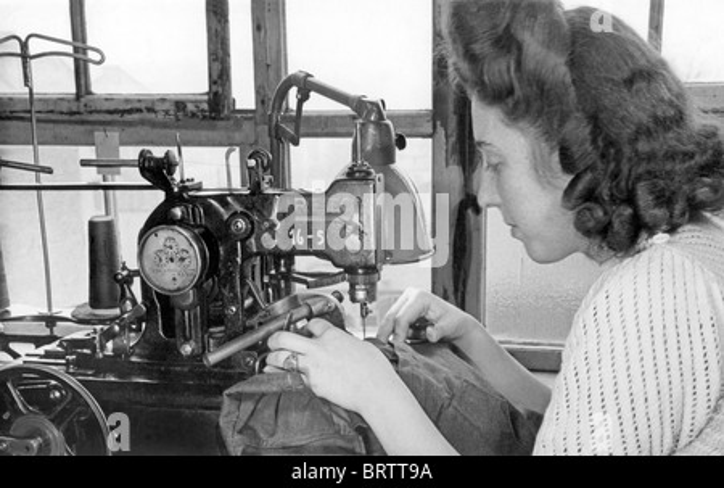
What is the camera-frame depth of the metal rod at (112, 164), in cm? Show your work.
Opposite edges: (79, 163), (138, 163)
Physical size across the view ≈ 9.5 cm
Size in pixels = 138 - 79 = 59 px
Focal length ≈ 710 px
Distance = focal length * physical size / size in pixels = 710 * 9.5 / 59 = 114.3 cm
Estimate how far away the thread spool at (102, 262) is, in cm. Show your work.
Opposite edges: (104, 215), (104, 310)
Physical size across the view ≈ 19.4 cm
Size in pixels = 310 - 215 = 95 px
Distance = focal length * physical size / size in pixels = 710 * 19.4 / 95 = 145.0 cm
